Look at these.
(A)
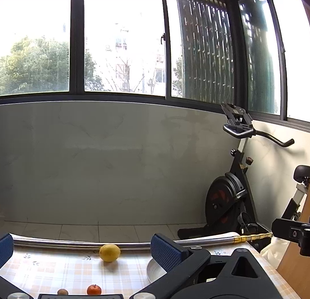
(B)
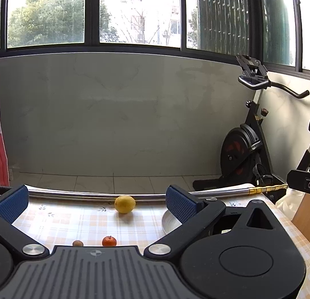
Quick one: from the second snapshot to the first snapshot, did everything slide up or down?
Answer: Down.
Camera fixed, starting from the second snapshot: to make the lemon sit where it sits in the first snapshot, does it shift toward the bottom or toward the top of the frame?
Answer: Toward the bottom.
